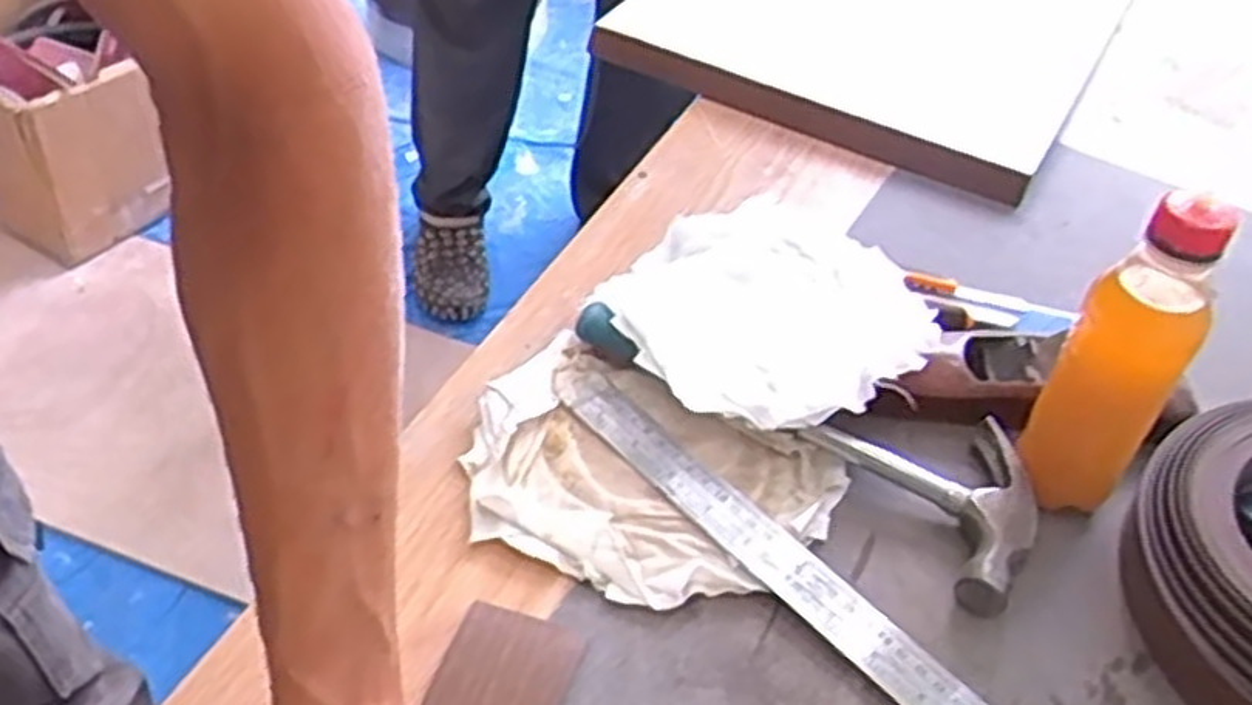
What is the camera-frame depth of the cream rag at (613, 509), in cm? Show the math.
Edges: (492, 381), (824, 539)
Physical size across the line of sight ≈ 18.0 cm
Apparent size = √((824 - 492)² + (539 - 381)²) = 368 px
Focal length ≈ 1070 px
Distance from the camera = focal length × physical size / apparent size = 1070 × 18.0 / 368 = 52.3 cm
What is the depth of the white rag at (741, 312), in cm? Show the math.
Edges: (685, 215), (857, 413)
Physical size across the line of sight ≈ 14.7 cm
Apparent size = √((857 - 685)² + (413 - 215)²) = 262 px
Distance from the camera = focal length × physical size / apparent size = 1070 × 14.7 / 262 = 60.0 cm
